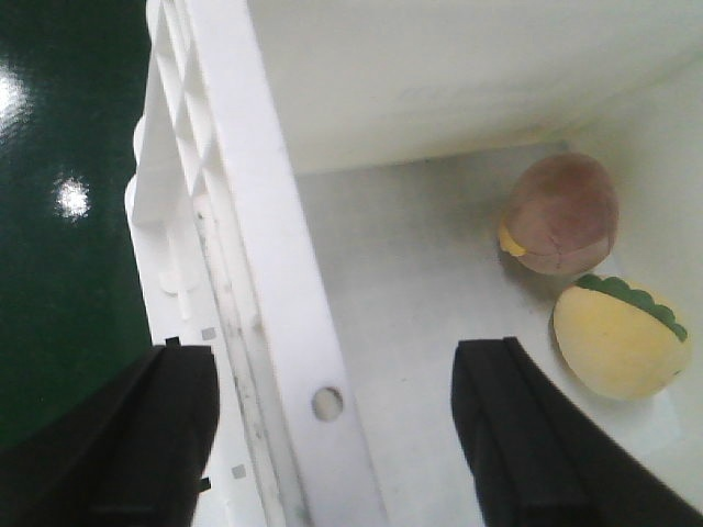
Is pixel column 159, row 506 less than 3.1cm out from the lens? nope
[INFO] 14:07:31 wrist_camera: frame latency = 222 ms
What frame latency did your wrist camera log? The logged frame latency was 222 ms.
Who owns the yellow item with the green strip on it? I can't tell who owns it from a photo.
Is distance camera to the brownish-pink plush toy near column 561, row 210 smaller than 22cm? nope
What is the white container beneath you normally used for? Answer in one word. Storage
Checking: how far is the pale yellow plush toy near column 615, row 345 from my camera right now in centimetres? The distance from the camera to the pale yellow plush toy near column 615, row 345 is 34.4cm.
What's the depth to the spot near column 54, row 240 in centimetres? The z-distance from the camera to the spot near column 54, row 240 is 35.4cm.
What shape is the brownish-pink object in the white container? It is roundish, like a slightly lumpy ball.
